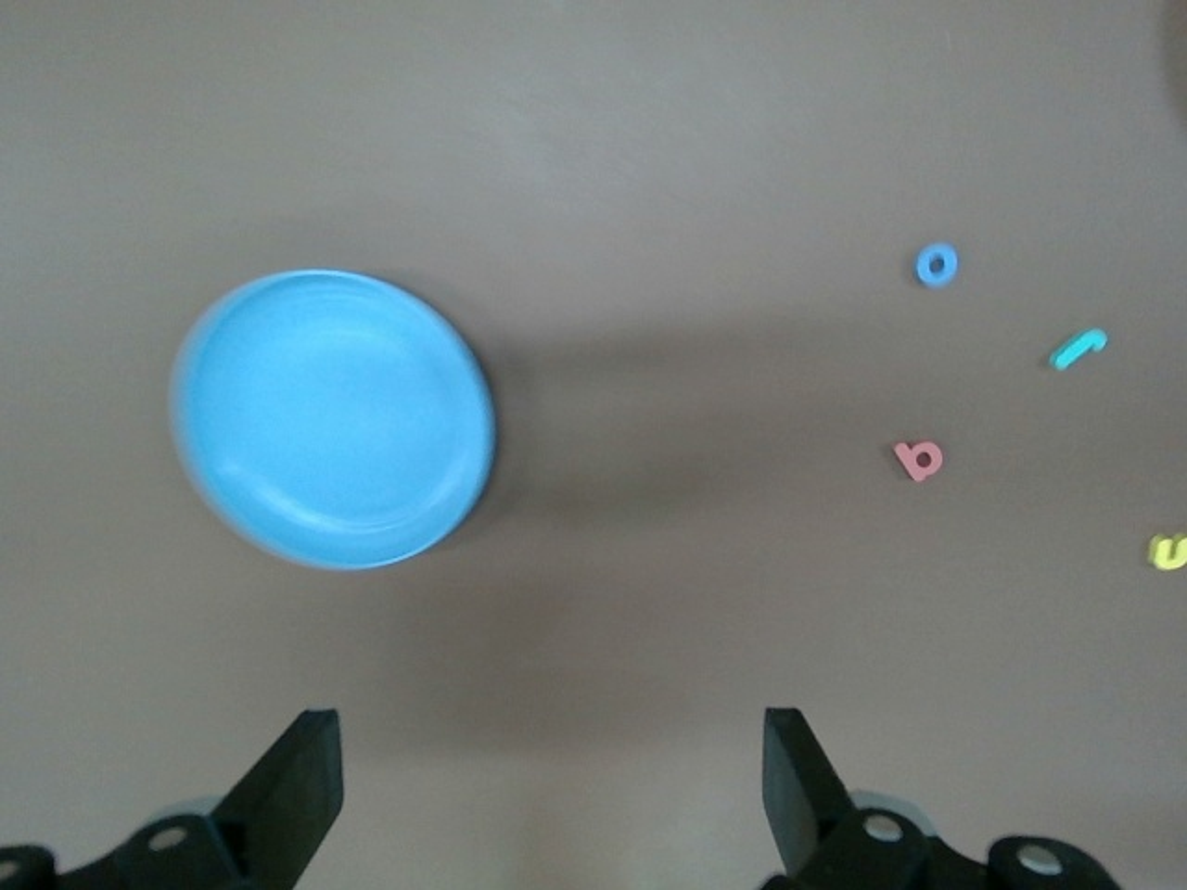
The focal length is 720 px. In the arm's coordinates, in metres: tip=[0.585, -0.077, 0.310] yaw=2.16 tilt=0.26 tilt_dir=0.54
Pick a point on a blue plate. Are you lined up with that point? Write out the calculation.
Blue plate: pixel (336, 412)
Going straight down, the gripper lands at: (587, 378)
Gap right in the picture: about -0.165 m
Gap up in the picture: about -0.016 m
Picture right, in the arm's axes = (cos(yaw), sin(yaw)) = (cos(2.16), sin(2.16)) = (-0.556, 0.831)
Picture up, in the arm's axes = (-sin(yaw), cos(yaw)) = (-0.831, -0.556)
Move = gap right * picture right + gap up * picture up = -0.165 * (-0.556, 0.831) + (-0.016) * (-0.831, -0.556) = (0.105, -0.128) m
Goal = tip + move = (0.585, -0.077) + (0.105, -0.128) = (0.690, -0.205) m
Distance to move = sqrt(0.105^2 + (-0.128)^2) = 0.166 m
Lined up (within 0.02 m)? 0.166 >= 0.02, so no
